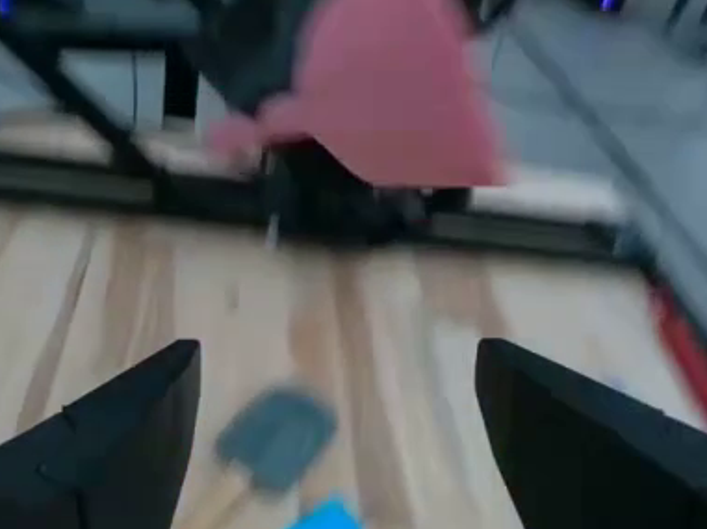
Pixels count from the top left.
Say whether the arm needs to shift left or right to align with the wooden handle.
left
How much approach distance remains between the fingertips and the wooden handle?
22.1 centimeters
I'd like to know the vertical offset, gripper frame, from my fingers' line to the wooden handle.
down: 23.2 centimeters
